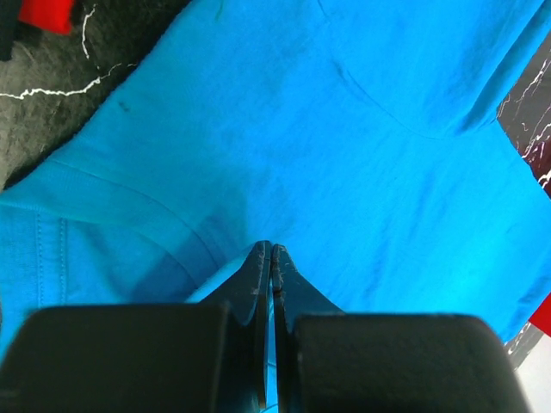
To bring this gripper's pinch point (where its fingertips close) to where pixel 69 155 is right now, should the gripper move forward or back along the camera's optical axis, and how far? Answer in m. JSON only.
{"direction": "back", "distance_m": 0.025}

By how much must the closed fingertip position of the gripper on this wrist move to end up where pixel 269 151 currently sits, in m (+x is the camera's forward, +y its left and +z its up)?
(0.016, 0.002, 0.048)

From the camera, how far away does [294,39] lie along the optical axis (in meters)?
0.14

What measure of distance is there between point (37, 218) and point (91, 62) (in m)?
0.06

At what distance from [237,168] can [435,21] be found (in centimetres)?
12.7

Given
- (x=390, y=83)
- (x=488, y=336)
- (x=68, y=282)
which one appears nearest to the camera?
(x=488, y=336)

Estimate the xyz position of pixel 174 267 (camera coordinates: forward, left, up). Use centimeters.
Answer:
(17.0, 5.2, -2.9)

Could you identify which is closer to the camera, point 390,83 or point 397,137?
point 390,83

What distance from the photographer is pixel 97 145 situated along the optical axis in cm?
12.6

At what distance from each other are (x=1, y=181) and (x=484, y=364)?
150mm

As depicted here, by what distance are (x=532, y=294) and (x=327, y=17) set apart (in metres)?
0.48

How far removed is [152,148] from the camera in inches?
5.41

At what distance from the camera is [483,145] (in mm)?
249

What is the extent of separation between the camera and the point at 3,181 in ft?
0.39

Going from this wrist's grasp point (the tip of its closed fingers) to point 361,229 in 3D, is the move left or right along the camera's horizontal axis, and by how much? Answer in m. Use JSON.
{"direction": "right", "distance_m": 0.059}

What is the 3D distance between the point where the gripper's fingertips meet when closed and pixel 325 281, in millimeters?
96

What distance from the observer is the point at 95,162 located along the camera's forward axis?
129mm

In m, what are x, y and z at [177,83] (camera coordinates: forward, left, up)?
(0.129, 0.038, 0.049)

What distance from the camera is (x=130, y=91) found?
0.12 metres

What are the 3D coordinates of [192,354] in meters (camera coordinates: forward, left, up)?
(0.031, 0.008, -0.014)

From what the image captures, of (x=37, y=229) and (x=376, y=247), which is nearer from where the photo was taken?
(x=37, y=229)

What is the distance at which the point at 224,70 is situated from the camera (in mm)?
136

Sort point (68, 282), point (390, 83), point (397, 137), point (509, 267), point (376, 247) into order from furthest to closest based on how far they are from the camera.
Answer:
point (509, 267) > point (376, 247) > point (397, 137) > point (390, 83) > point (68, 282)

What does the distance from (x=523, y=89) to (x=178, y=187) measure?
0.26 m

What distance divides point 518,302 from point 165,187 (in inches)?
19.95

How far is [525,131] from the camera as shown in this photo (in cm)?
27.5

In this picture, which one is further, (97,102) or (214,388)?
(97,102)
